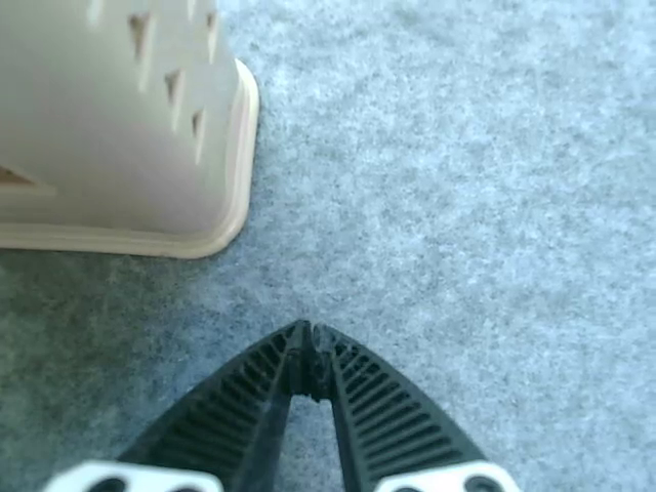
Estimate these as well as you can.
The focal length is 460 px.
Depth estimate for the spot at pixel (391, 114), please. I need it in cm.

16.2cm

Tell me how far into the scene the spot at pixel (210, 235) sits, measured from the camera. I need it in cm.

14.6cm

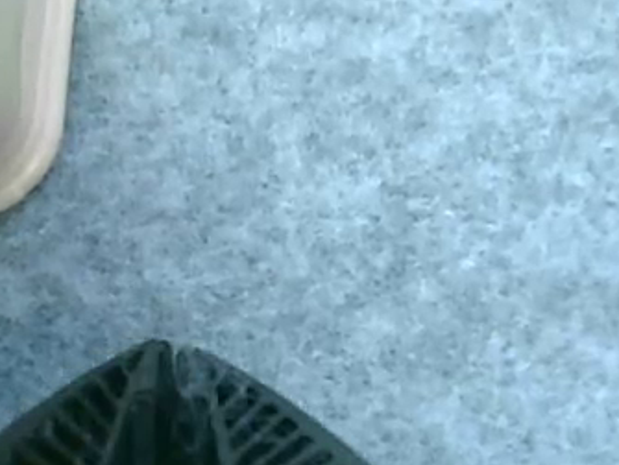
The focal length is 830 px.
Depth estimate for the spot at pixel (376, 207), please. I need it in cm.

15.2cm

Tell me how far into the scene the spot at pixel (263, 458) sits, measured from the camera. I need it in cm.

9.8cm

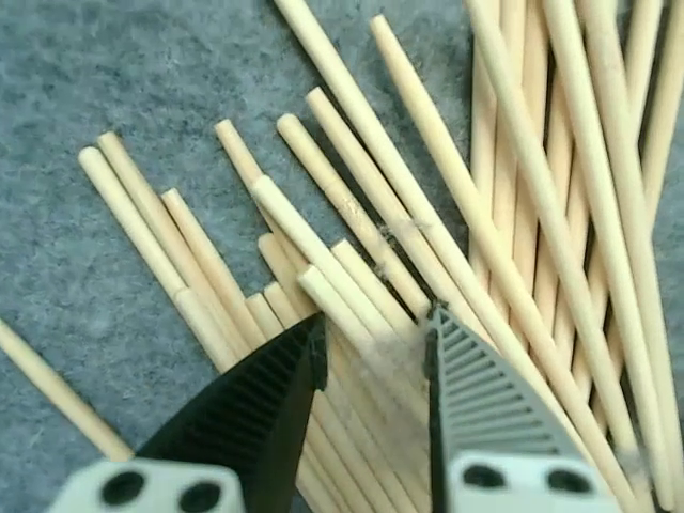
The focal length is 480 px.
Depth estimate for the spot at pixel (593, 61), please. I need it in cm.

11.0cm

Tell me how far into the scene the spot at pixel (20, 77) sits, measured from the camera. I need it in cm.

11.5cm

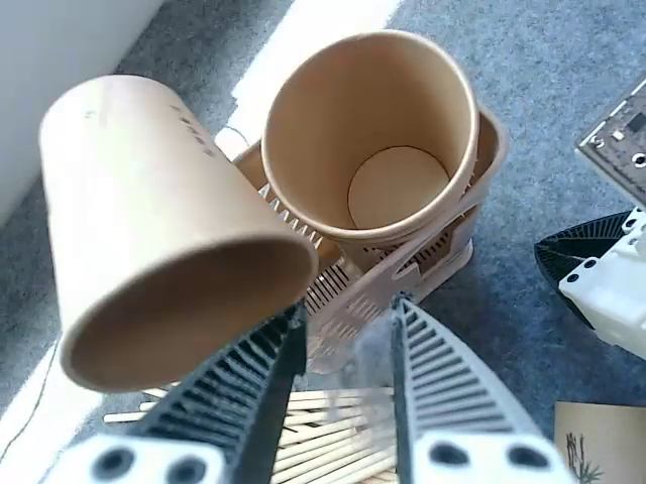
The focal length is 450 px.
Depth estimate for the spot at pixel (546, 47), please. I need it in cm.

33.7cm

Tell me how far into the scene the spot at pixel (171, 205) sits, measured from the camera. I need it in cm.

12.2cm

